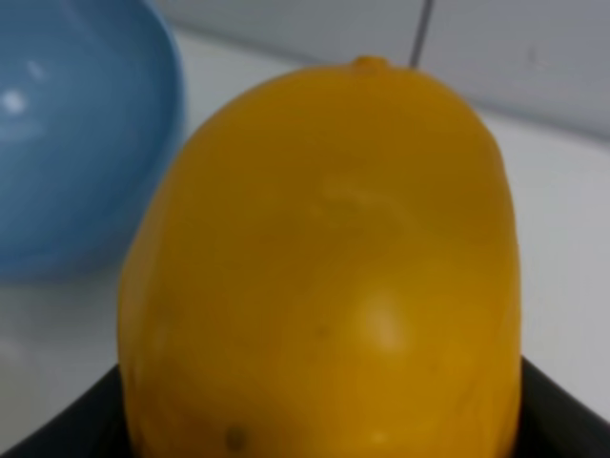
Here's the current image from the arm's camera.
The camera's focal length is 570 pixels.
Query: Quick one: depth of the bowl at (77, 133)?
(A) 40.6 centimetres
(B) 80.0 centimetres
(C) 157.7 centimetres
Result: (A)
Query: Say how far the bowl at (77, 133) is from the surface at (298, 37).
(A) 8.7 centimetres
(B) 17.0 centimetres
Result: (B)
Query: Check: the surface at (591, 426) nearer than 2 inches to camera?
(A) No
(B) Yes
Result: (A)
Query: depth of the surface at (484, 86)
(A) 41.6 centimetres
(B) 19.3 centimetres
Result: (A)
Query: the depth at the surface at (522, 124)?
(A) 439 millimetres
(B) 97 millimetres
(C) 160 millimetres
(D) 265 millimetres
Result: (A)
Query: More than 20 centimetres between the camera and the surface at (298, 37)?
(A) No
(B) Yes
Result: (B)
